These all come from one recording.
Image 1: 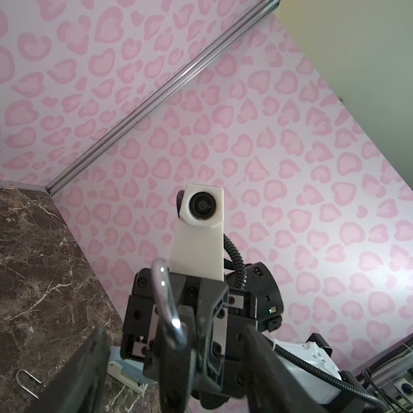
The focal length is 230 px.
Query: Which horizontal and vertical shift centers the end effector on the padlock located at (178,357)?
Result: 0.3 cm to the right and 0.5 cm down.
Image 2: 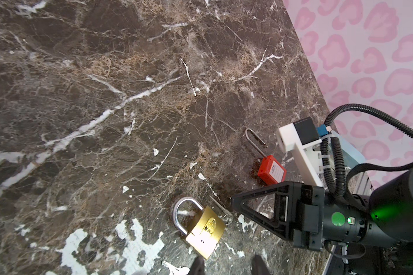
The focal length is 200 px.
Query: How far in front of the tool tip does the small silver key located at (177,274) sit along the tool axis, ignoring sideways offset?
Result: 8.4 cm.
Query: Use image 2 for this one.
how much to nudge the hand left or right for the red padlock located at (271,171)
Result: 7.9 cm to the right.
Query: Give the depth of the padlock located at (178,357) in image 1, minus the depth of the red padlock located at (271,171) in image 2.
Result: -23.9 cm.
